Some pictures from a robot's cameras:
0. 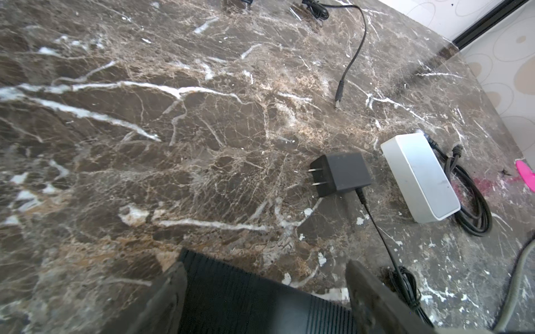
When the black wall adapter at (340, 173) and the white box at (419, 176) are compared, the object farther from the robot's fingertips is the white box.
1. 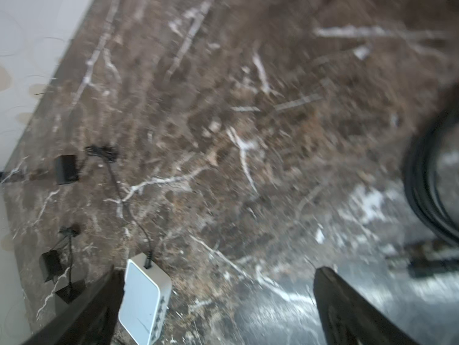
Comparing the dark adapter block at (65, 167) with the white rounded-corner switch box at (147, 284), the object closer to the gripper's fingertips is the white rounded-corner switch box.
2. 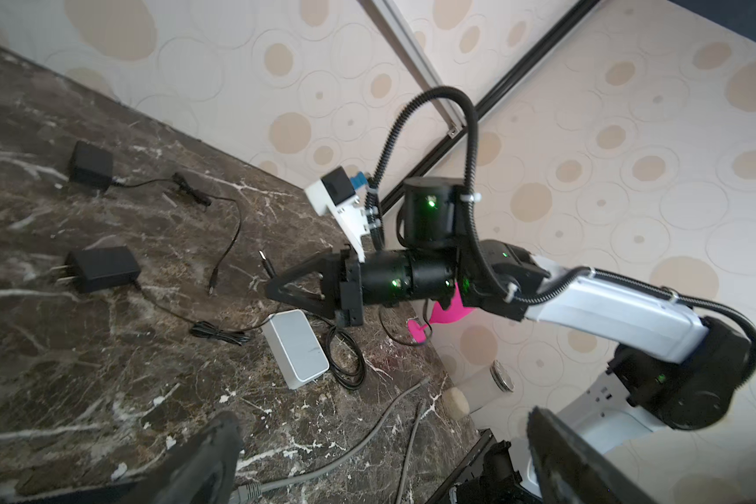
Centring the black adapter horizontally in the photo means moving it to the right.
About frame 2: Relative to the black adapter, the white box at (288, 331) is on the right in the image.
